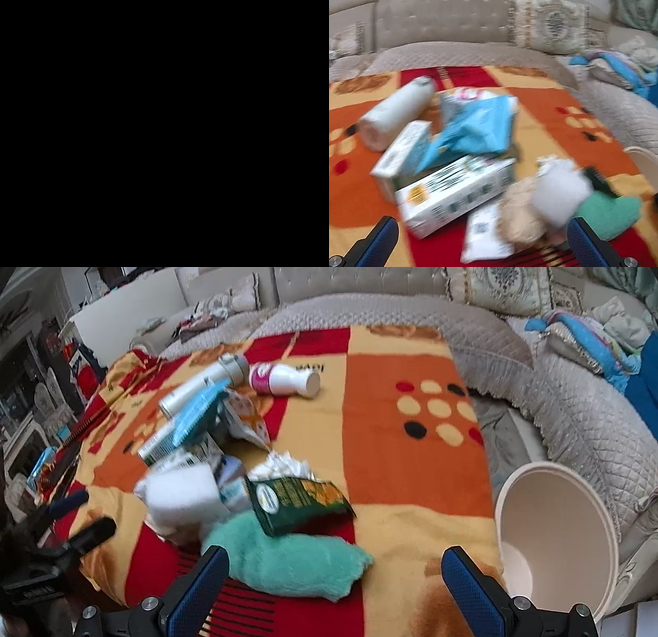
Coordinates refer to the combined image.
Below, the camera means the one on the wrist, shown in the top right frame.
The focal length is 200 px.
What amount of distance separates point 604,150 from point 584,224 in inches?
11.84

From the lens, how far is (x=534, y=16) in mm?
1388

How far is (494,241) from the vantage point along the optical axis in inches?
6.75

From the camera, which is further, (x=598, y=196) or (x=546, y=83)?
(x=546, y=83)

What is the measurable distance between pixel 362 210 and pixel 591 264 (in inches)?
9.56

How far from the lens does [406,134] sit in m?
0.243

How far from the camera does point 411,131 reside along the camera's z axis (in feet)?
0.820

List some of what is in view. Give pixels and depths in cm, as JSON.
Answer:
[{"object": "white carton", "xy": [452, 192], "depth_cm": 17.7}, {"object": "blue bag", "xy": [476, 130], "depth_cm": 20.4}, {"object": "white bottle", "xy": [396, 118], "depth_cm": 28.1}]

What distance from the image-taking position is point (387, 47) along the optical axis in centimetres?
144.0

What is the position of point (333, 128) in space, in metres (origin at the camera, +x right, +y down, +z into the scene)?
(-0.325, -0.023, 0.323)

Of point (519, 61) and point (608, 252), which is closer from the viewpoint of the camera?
point (608, 252)

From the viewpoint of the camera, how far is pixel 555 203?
142 millimetres

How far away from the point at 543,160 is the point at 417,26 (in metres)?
1.588

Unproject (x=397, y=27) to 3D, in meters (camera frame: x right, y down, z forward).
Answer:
(-0.752, -0.897, 1.372)

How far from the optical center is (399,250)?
0.549ft

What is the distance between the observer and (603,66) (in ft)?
3.602

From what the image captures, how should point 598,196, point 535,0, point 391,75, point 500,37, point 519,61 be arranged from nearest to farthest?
point 598,196 < point 391,75 < point 519,61 < point 535,0 < point 500,37
